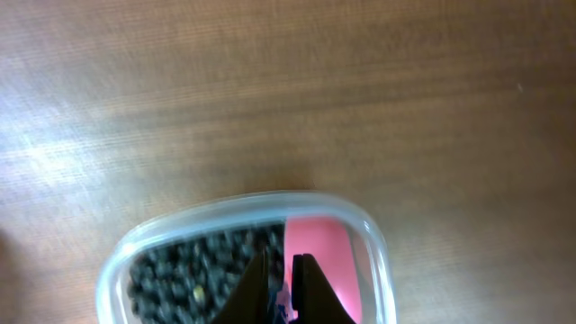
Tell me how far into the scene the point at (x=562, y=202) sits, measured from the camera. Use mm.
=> It's 237 millimetres away.
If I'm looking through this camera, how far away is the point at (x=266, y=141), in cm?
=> Somewhere near 22.0 centimetres.
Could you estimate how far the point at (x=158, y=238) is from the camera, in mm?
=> 152 millimetres or so.
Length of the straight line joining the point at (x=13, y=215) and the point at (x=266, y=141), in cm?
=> Roughly 19.9 centimetres in a straight line.
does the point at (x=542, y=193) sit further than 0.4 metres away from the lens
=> No.
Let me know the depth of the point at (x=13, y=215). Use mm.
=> Around 218 millimetres.
